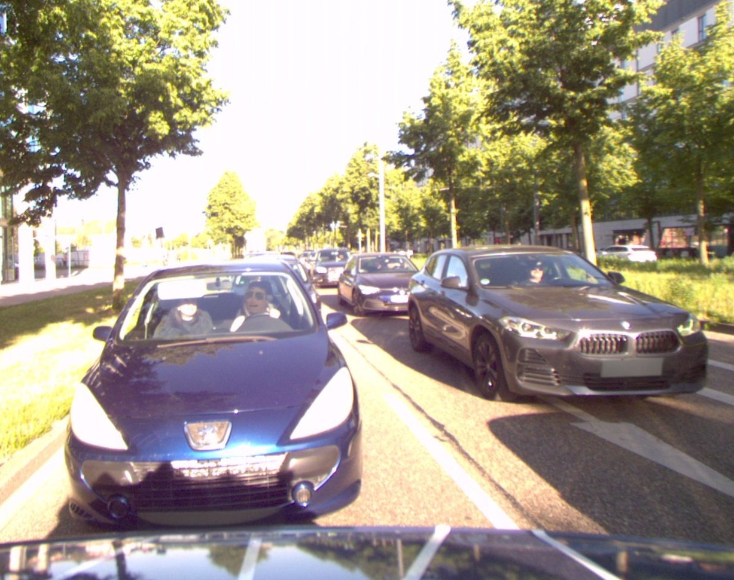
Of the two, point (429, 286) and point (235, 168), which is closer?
point (429, 286)

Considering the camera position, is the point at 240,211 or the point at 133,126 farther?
the point at 240,211

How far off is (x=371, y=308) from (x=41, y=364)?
22.0ft

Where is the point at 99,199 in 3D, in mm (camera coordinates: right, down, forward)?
(-8275, -2777, 15394)

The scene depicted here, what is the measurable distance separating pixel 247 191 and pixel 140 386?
2440 inches

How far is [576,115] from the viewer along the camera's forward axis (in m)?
14.2

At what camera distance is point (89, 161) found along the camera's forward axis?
1389cm

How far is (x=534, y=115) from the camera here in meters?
15.6

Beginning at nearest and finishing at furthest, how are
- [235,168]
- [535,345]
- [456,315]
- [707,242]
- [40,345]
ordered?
[535,345] → [456,315] → [40,345] → [707,242] → [235,168]

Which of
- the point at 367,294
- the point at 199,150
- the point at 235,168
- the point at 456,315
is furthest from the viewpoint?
the point at 235,168

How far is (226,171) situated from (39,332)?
144 feet

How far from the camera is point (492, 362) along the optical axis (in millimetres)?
5547

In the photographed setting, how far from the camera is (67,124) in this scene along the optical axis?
35.9 feet

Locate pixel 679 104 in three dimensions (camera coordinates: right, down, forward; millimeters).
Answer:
(12873, -7978, 25904)

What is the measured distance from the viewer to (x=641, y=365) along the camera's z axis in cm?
517

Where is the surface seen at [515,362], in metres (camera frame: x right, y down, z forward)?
(1.22, 0.62, 5.18)

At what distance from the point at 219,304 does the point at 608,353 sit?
10.5 ft

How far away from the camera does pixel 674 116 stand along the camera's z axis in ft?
87.0

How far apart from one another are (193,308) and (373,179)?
38.7 metres

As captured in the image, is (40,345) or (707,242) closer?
(40,345)

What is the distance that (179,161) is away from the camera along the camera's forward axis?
52.6 ft

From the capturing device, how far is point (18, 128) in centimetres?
1186

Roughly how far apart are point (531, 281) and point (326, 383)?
443 centimetres
